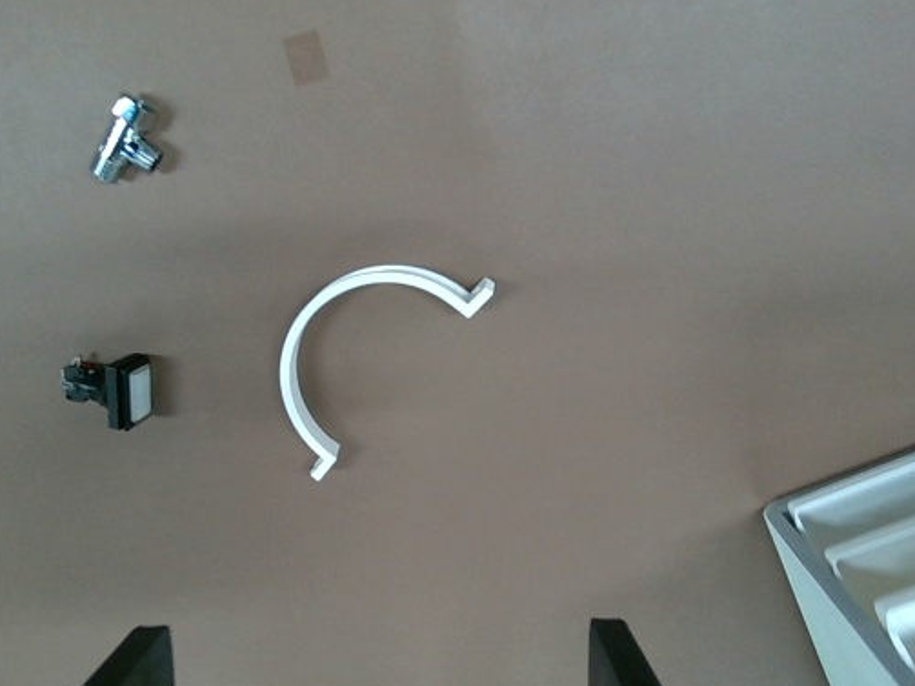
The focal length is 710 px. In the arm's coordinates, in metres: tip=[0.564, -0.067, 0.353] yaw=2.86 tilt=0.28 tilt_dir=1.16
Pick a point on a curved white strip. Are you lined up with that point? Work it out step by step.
Curved white strip: at (406, 275)
Where the gripper would land: (431, 282)
Offset right in the image ~ -0.017 m
Offset up in the image ~ 0.004 m
Image right, in the arm's axes = (cos(yaw), sin(yaw)) = (cos(2.86), sin(2.86)) = (-0.961, 0.278)
Image up, in the arm's axes = (-sin(yaw), cos(yaw)) = (-0.278, -0.961)
Move = offset right * image right + offset up * image up = -0.017 * (-0.961, 0.278) + 0.004 * (-0.278, -0.961) = (0.015, -0.009) m
Target = tip + move = (0.564, -0.067) + (0.015, -0.009) = (0.579, -0.076) m
Distance to move = sqrt(0.015**2 + (-0.009)**2) = 0.017 m
Lined up (within 0.02 m)? 0.017 < 0.02, so yes
